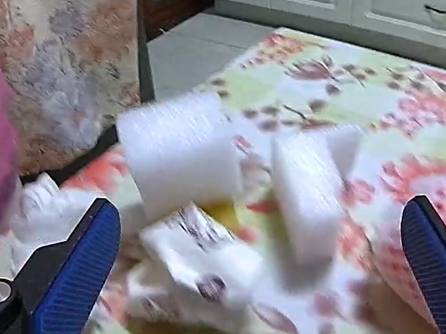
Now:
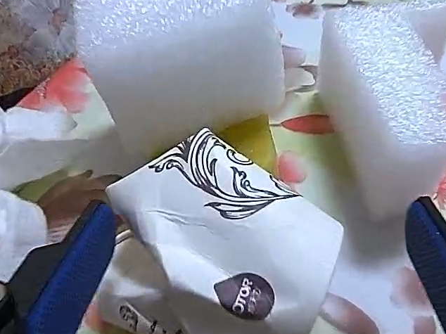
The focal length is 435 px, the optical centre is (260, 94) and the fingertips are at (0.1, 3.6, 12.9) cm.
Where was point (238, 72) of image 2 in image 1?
[212, 175]
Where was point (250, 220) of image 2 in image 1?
[217, 253]
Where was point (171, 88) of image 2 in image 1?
[175, 183]
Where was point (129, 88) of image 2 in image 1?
[151, 183]
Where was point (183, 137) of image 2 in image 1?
[180, 206]
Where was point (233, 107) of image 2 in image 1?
[210, 194]
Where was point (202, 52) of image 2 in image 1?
[192, 164]
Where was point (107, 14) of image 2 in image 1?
[138, 139]
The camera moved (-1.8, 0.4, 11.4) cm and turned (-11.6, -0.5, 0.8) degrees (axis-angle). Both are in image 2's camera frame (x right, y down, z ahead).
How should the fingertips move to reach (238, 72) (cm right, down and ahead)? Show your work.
Same point in image 1: (212, 175)
Lens distortion: small
Without the rotation = (212, 175) rotated by (11.6, 0.5, -0.8) degrees = (217, 87)
Parallax in x = 217 - 238 = -21 px
Pixels from centre = 217 - 260 = -43 px
Depth = (focal length * move right - pixels from centre * move ahead) / parallax = (435 * (-1.8) - (-43) * 11.4) / (-21) = (-783 - (-490.2)) / (-21) = -292.8 / (-21) = 13.9 cm
Right of the camera = (x - centre x) * depth / focal length = (238 - 260) * 13.9 / 435 = -0.7 cm
Down from the camera = (y - centre y) * depth / focal length = (72 - 94) * 13.9 / 435 = -0.7 cm
Offset = (right, down, depth) - fingertips = (-0.7, -0.7, 13.9) - (0.1, 3.6, 12.9) = (-0.8, -4.3, 1.0) cm
Between the fingers? no
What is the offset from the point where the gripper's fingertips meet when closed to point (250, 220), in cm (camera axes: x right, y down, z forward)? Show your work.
Same point in image 1: (217, 253)
Lens distortion: too large to triangulate
Depth: about 10.8 cm
Right of the camera = (x - centre x) * depth / focal length = (250 - 260) * 10.8 / 435 = -0.2 cm
Down from the camera = (y - centre y) * depth / focal length = (220 - 94) * 10.8 / 435 = 3.1 cm
Offset = (right, down, depth) - fingertips = (-0.2, 3.1, 10.8) - (0.1, 3.6, 12.9) = (-0.3, -0.5, -2.1) cm
Between the fingers? yes
